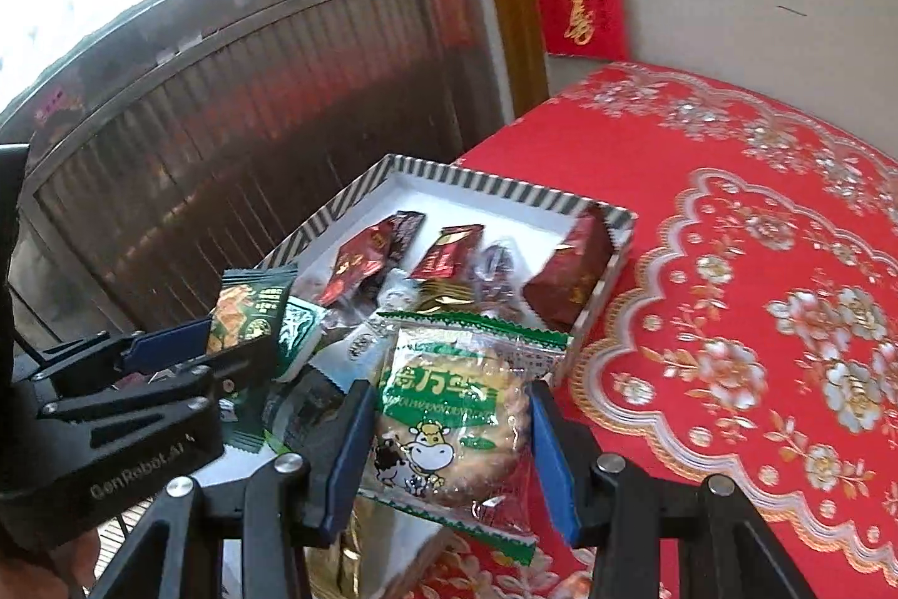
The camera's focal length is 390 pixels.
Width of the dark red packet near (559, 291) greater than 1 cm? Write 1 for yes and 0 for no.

1

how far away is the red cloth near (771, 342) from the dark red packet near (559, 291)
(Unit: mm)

The segment joining the dark red packet near (559, 291) and the red cloth near (771, 342) has a length of 148 mm.

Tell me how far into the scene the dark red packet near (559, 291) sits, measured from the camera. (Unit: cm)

The depth of the dark red packet near (559, 291) is 19.5 cm.

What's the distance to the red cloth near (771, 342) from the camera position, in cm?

The red cloth near (771, 342) has a depth from the camera of 17.6 cm.

